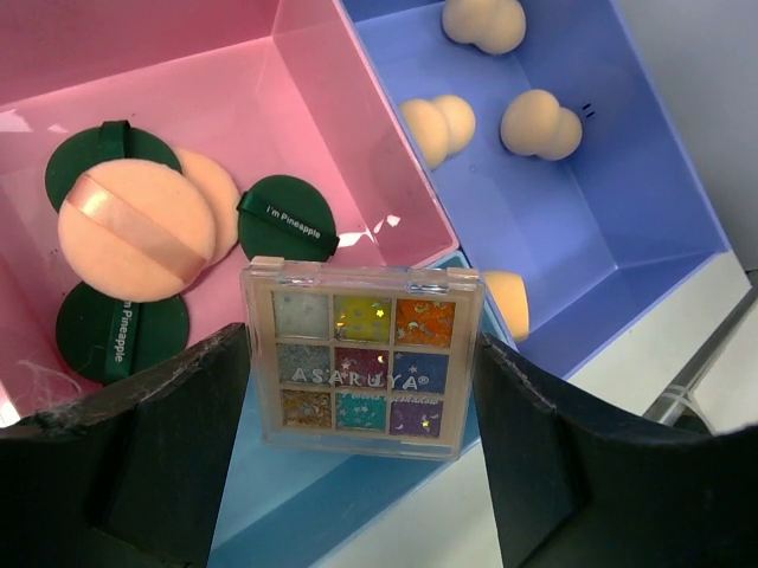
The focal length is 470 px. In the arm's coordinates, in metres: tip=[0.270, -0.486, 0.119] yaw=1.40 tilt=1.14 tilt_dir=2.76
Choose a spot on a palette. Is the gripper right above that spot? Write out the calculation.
Palette: pixel (361, 349)
Going straight down, the gripper lands at: (360, 340)
Gap right in the image ~ -0.003 m
Gap up in the image ~ -0.004 m
Image right, in the arm's axes = (cos(yaw), sin(yaw)) = (cos(1.40), sin(1.40)) = (0.170, 0.985)
Image up, in the arm's axes = (-sin(yaw), cos(yaw)) = (-0.985, 0.170)
Move = gap right * image right + gap up * image up = -0.003 * (0.170, 0.985) + (-0.004) * (-0.985, 0.170) = (0.003, -0.004) m
New position = tip + move = (0.270, -0.486) + (0.003, -0.004) = (0.273, -0.490) m
Distance to move = sqrt(0.003**2 + (-0.004)**2) = 0.005 m
Lined up (within 0.02 m)? 0.005 < 0.02, so yes
